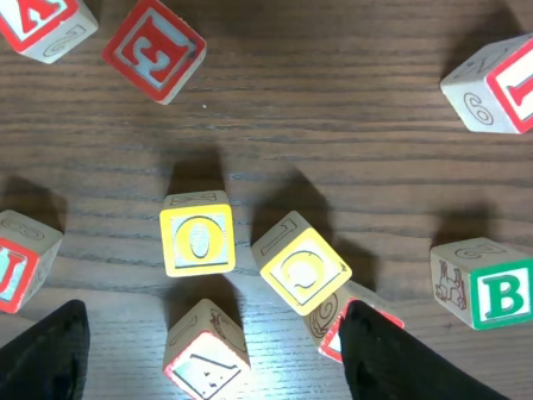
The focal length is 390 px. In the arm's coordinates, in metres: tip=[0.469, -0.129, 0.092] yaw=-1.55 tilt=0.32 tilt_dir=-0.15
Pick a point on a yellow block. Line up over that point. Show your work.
Yellow block: pixel (194, 216)
Spot straight below the gripper: (201, 245)
Offset right in the picture ~ -0.003 m
Offset up in the picture ~ 0.012 m
Picture right, in the arm's axes = (cos(yaw), sin(yaw)) = (cos(-1.55), sin(-1.55)) = (0.021, -1.000)
Picture up, in the arm's axes = (-sin(yaw), cos(yaw)) = (1.000, 0.021)
Move = offset right * picture right + offset up * picture up = -0.003 * (0.021, -1.000) + 0.012 * (1.000, 0.021) = (0.012, 0.003) m
Target = tip + move = (0.469, -0.129) + (0.012, 0.003) = (0.481, -0.126) m
Length of the move = sqrt(0.012**2 + 0.003**2) = 0.012 m
Lined up to begin with (within 0.02 m)? 0.012 < 0.02, so yes
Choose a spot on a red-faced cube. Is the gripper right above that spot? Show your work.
Red-faced cube: pixel (12, 245)
Spot straight below the gripper: (201, 245)
Offset right in the picture ~ -0.077 m
Offset up in the picture ~ 0.000 m
Picture right, in the arm's axes = (cos(yaw), sin(yaw)) = (cos(-1.55), sin(-1.55)) = (0.021, -1.000)
Picture up, in the arm's axes = (-sin(yaw), cos(yaw)) = (1.000, 0.021)
Move = offset right * picture right + offset up * picture up = -0.077 * (0.021, -1.000) + 0.000 * (1.000, 0.021) = (-0.002, 0.077) m
Target = tip + move = (0.469, -0.129) + (-0.002, 0.077) = (0.467, -0.052) m
Length of the move = sqrt((-0.002)**2 + 0.077**2) = 0.077 m
Lined up (within 0.02 m)? 0.077 >= 0.02, so no
